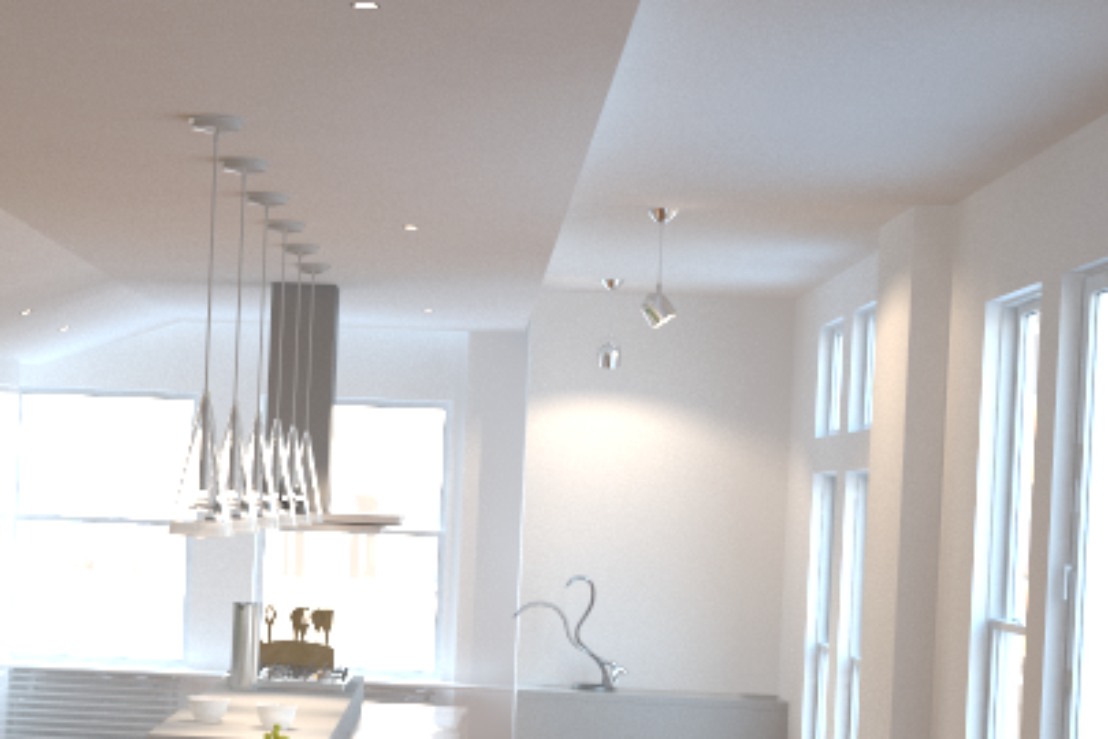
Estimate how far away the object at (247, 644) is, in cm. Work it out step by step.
Endpoints: (248, 600), (242, 688)
True span ~ 36.1 cm
Apparent span = sqrt((248 - 242)**2 + (688 - 600)**2) = 88 px
Focal length ~ 2430 px
Depth = focal length * true span / apparent span = 2430 * 36.1 / 88 = 996.9 cm
